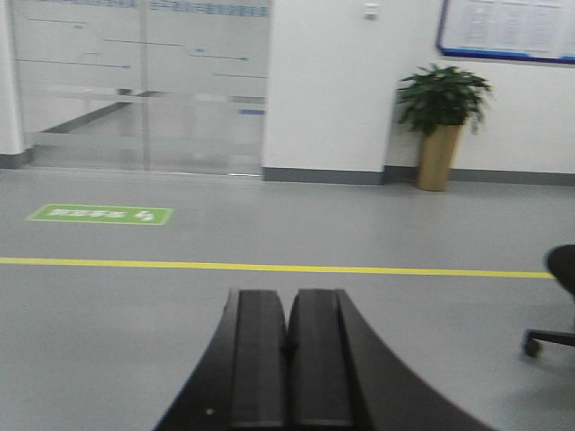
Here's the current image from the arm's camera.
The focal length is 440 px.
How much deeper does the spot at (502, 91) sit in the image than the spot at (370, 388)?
approx. 11 feet

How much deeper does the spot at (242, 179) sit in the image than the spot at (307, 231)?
approx. 3 feet

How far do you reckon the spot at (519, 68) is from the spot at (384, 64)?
approx. 4 feet

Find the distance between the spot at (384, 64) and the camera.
approx. 10 feet

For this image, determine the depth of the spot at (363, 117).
approx. 11 feet

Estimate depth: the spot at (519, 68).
approx. 11 feet

